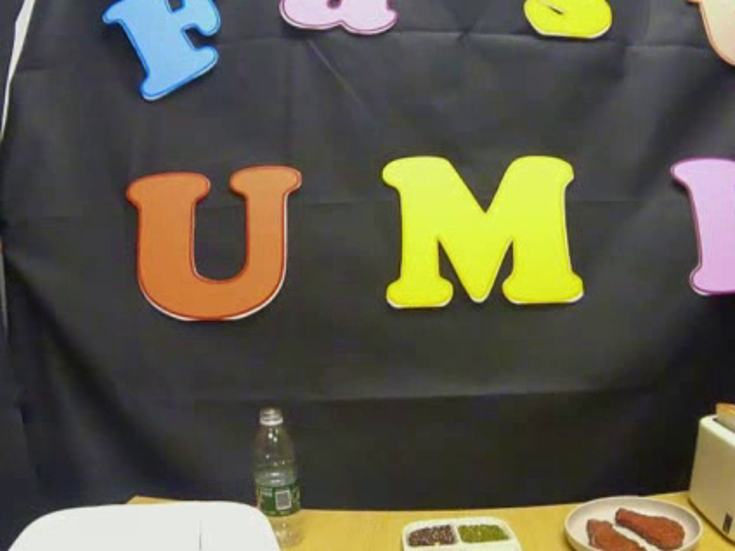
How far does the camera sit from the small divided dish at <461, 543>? 26.4 inches
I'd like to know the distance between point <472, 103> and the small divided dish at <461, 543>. 32.9 inches
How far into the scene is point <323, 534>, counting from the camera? 28.6 inches
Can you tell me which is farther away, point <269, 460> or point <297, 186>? point <297, 186>
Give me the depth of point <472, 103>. 37.9 inches
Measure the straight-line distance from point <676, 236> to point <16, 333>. 50.1 inches
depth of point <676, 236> 35.1 inches
